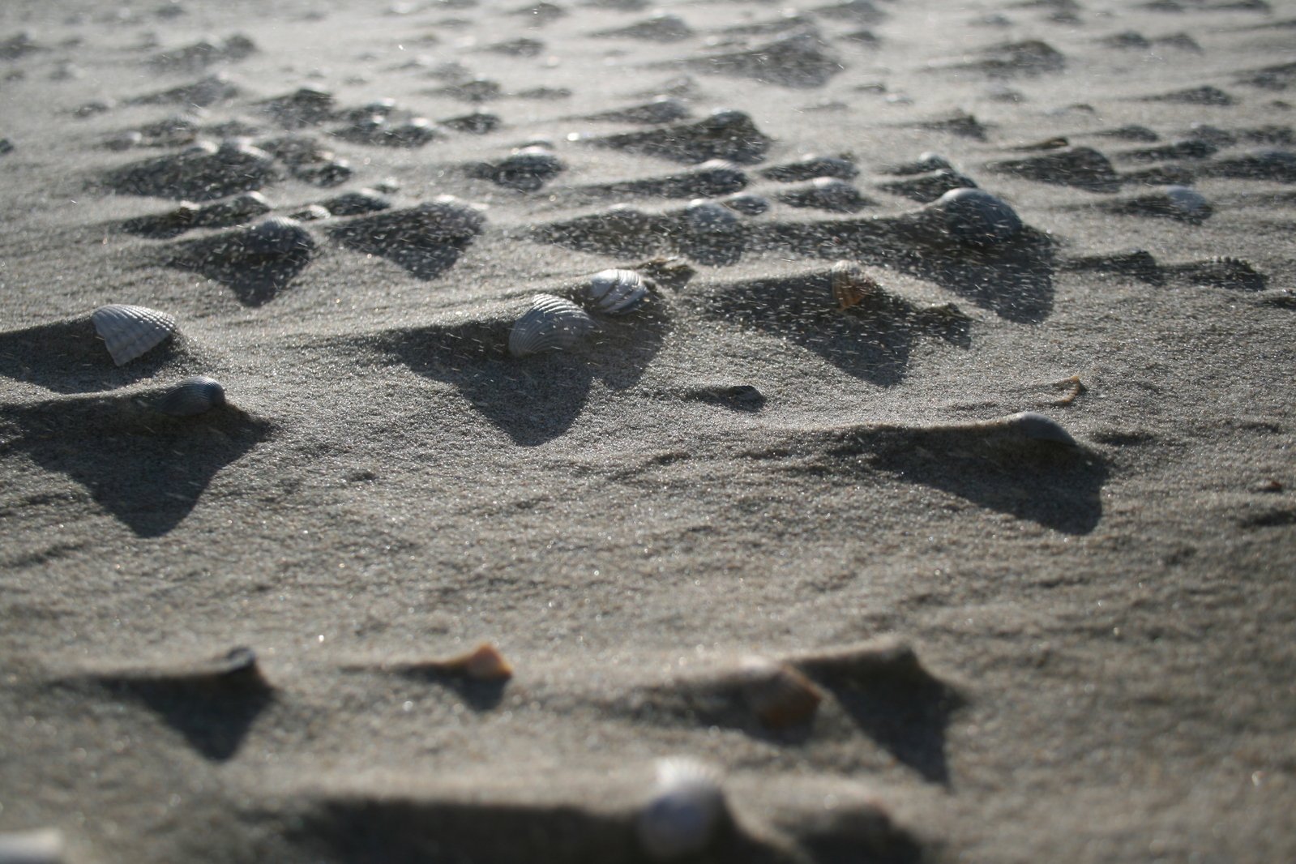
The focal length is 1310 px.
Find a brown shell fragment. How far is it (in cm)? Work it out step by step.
Location: (778, 693)
Opposite edges: (739, 669), (813, 716)
Size in pixels = √((813 - 739)² + (716 - 669)²) = 88 px
True size ≈ 2.0 cm
Distance = focal length · true size / size in pixels = 1310 · 2.0 / 88 = 29.8 cm
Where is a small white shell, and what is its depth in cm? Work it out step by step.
Location: (131, 331)
Opposite edges: (95, 329), (174, 331)
Size in pixels = √((174 - 95)² + (331 - 329)²) = 79 px
True size ≈ 2.6 cm
Distance = focal length · true size / size in pixels = 1310 · 2.6 / 79 = 43.1 cm
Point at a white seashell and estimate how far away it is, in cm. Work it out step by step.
Location: (549, 327)
Opposite edges: (508, 341), (586, 314)
Size in pixels = √((586 - 508)² + (341 - 314)²) = 83 px
True size ≈ 2.7 cm
Distance = focal length · true size / size in pixels = 1310 · 2.7 / 83 = 42.6 cm
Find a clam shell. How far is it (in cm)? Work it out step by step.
Location: (977, 216)
Opposite edges: (932, 203), (1020, 229)
Size in pixels = √((1020 - 932)² + (229 - 203)²) = 92 px
True size ≈ 3.4 cm
Distance = focal length · true size / size in pixels = 1310 · 3.4 / 92 = 48.4 cm
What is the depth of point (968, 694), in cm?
29.9
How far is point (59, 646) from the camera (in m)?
0.308
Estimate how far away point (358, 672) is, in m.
0.304
